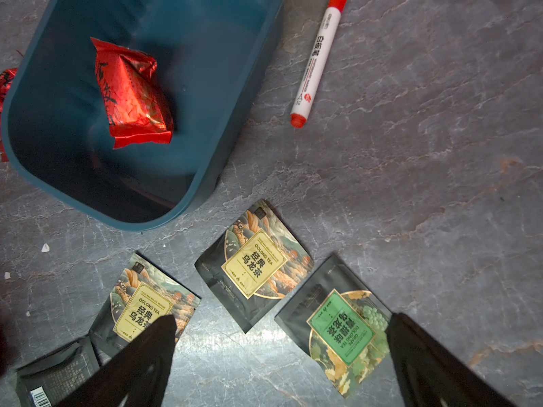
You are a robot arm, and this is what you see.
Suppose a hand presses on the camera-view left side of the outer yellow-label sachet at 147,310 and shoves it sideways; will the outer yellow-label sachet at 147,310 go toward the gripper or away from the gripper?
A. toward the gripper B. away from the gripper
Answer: A
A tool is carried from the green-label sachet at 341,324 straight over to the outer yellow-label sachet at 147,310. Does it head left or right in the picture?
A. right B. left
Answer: B
